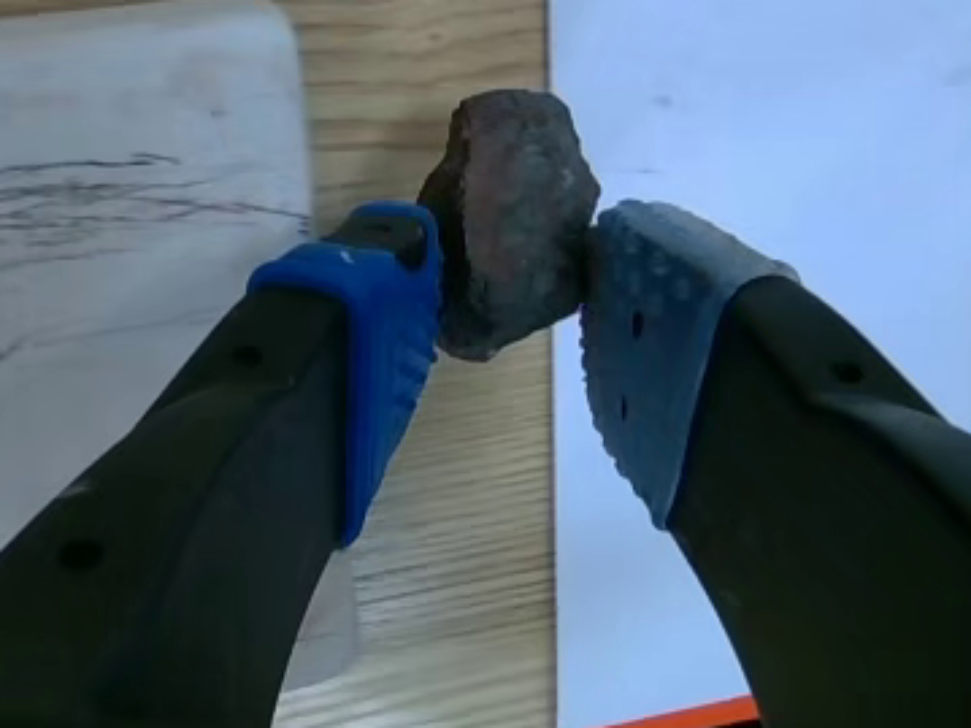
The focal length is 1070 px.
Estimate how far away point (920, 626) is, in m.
0.09
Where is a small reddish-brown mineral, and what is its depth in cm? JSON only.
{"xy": [512, 215], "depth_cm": 14.1}
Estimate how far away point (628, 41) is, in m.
0.13
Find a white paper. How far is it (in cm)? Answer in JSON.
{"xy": [872, 55], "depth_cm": 13.4}
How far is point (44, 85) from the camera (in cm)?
11.3
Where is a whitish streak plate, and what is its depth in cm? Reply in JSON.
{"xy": [9, 301], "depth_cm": 12.3}
